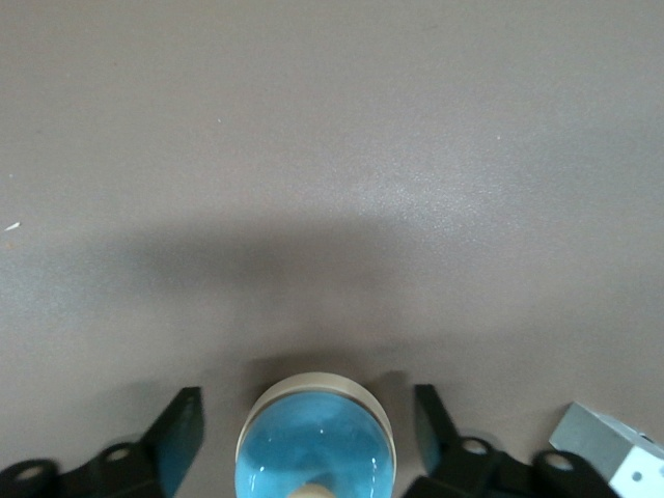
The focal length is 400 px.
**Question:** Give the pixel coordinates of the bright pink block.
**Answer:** I can't see the bright pink block here.

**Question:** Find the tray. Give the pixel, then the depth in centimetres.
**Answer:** I can't tell, because I don't see any tray.

